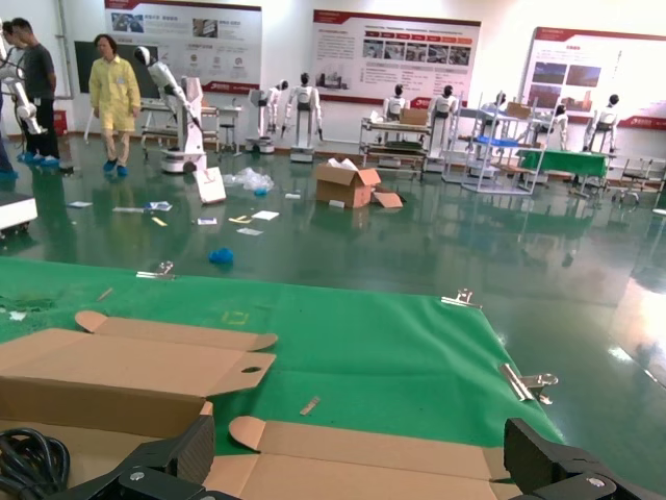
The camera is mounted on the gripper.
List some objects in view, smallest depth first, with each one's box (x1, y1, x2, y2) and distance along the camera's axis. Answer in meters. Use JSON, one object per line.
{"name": "black coiled cable", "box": [0, 428, 70, 500], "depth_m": 0.370}
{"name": "open brown cardboard box", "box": [205, 417, 520, 500], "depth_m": 0.404}
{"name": "open brown cardboard box", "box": [0, 311, 277, 486], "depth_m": 0.421}
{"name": "silver metal clip", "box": [499, 364, 559, 404], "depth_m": 0.545}
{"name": "green covered table", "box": [0, 258, 560, 454], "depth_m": 0.577}
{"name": "silver metal clip", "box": [441, 289, 482, 309], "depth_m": 0.821}
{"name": "silver metal clip", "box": [136, 261, 176, 280], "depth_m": 0.830}
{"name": "white humanoid robot", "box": [0, 36, 46, 240], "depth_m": 2.773}
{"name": "cardboard box with trash", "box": [314, 158, 402, 208], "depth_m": 4.351}
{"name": "clear plastic bag", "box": [223, 168, 275, 192], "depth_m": 5.042}
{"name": "white humanoid robot", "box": [134, 47, 207, 173], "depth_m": 5.229}
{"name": "green covered table", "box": [519, 150, 607, 178], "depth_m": 6.184}
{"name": "wall poster board", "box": [522, 27, 666, 130], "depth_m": 6.352}
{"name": "white humanoid robot", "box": [583, 94, 619, 154], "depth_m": 6.440}
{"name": "white humanoid robot", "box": [427, 85, 459, 160], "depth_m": 6.913}
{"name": "wall poster board", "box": [311, 10, 481, 107], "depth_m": 6.949}
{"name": "open brown cardboard box", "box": [400, 108, 428, 126], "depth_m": 6.967}
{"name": "wall poster board", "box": [104, 0, 262, 94], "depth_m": 7.093}
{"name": "white humanoid robot", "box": [282, 73, 323, 162], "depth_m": 7.114}
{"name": "white humanoid robot", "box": [246, 80, 288, 154], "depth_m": 7.414}

